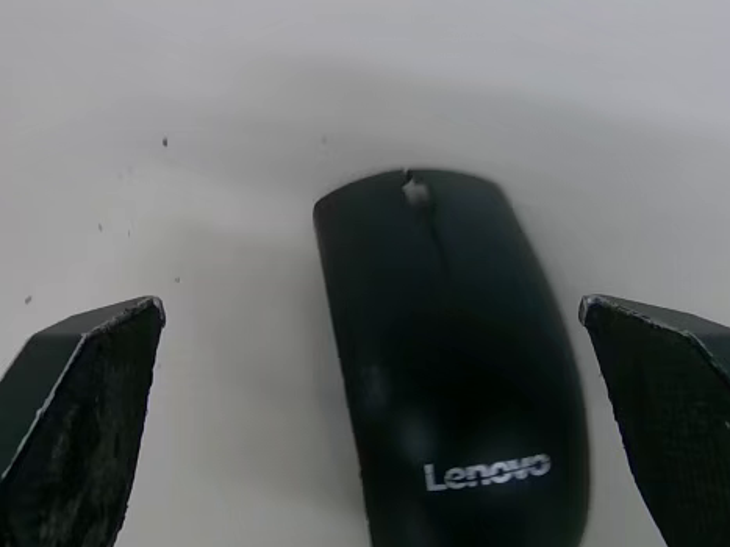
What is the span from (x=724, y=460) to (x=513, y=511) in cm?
5.6

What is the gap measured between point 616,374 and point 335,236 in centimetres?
7.6

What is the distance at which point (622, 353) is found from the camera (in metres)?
0.093

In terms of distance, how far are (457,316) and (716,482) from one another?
6.7 cm

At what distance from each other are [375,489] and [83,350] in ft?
0.248

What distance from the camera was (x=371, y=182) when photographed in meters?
0.160

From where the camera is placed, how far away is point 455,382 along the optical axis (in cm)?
12.5

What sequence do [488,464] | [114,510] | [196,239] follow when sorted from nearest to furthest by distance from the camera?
[114,510], [488,464], [196,239]

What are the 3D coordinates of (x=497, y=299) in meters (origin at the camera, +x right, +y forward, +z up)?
(0.029, 0.139, -0.006)

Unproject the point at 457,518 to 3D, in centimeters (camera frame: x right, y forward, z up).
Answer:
(1.7, 11.8, -4.6)

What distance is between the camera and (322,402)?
0.469 ft

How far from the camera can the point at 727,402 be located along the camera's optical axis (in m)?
0.069

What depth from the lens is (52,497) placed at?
5.9cm

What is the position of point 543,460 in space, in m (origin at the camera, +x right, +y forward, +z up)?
(0.034, 0.122, -0.036)

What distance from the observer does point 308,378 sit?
14.5 centimetres

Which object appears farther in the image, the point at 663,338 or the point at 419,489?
the point at 419,489

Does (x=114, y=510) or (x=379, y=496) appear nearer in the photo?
(x=114, y=510)

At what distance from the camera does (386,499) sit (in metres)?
0.123

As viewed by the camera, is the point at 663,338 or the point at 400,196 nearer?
the point at 663,338

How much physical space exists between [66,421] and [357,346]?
7.9 centimetres

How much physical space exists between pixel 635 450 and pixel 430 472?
0.041 meters

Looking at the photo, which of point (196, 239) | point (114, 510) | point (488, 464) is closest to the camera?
point (114, 510)

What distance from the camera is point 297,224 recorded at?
0.544ft
